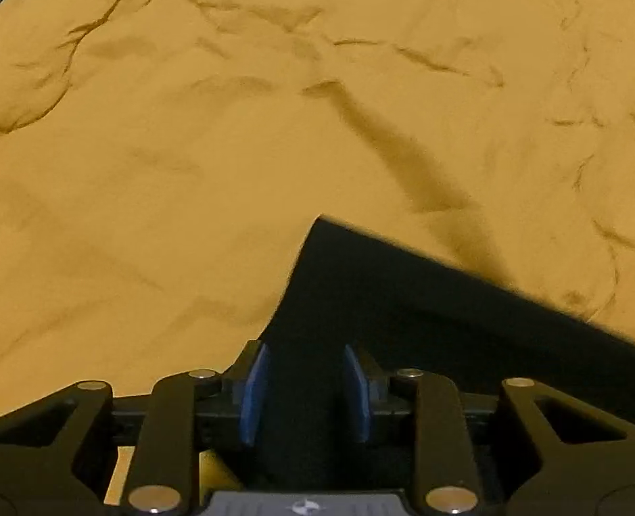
Is the point at [531, 252] nearer to the point the photo was taken from than the point at [196, 27]? Return a boolean.
=> true
Along the viewing direction, how far away is the point at [65, 77]? I need it in centimeters.
=> 28.5 cm
Which one is less deep in the scene, the point at [400, 155] or the point at [496, 326]?
=> the point at [496, 326]
How far off is the point at [269, 208] from whoever took this picture? I need it in centimeters.
=> 23.0 cm
How far away does the point at [165, 365] sit from the point where this was shot? I need it in centimeters.
=> 18.5 cm
Find the real distance, not the image one, between the point at [165, 365] and the point at [496, 326]. I need it in centimeters.
=> 12.4 cm
